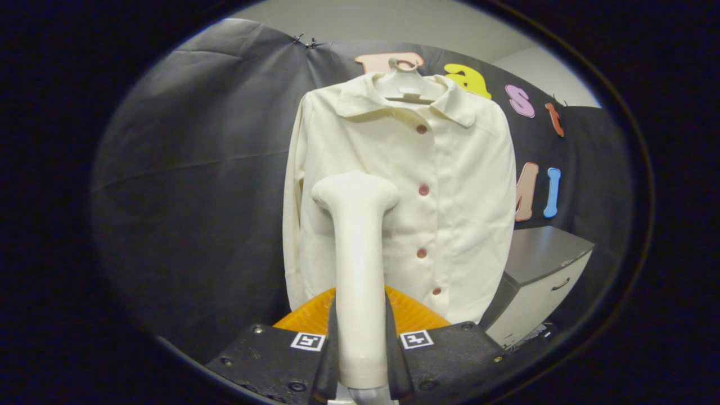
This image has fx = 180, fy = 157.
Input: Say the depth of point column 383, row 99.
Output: The camera is separated from point column 383, row 99 by 9.0 inches.
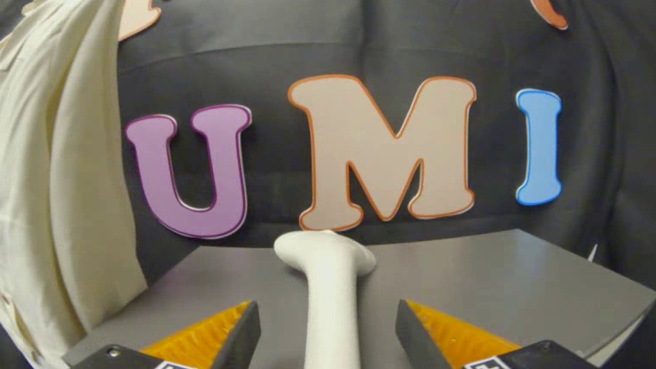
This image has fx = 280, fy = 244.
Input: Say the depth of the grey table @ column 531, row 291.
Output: The camera is separated from the grey table @ column 531, row 291 by 8.8 inches.
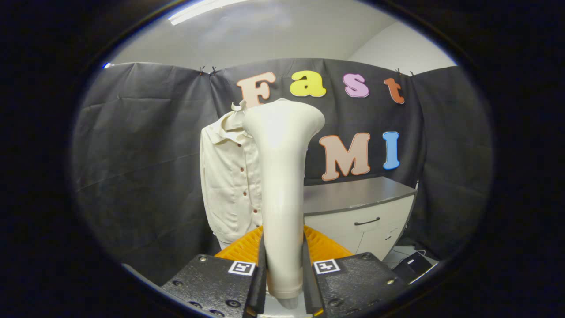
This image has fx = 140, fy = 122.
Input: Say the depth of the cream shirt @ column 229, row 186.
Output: The camera is separated from the cream shirt @ column 229, row 186 by 20.8 inches.
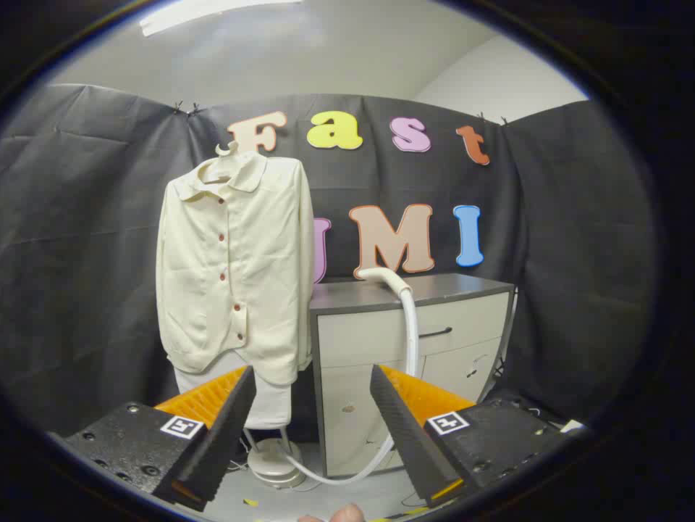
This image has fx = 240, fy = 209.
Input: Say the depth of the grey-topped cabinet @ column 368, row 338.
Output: The camera is separated from the grey-topped cabinet @ column 368, row 338 by 19.3 inches.
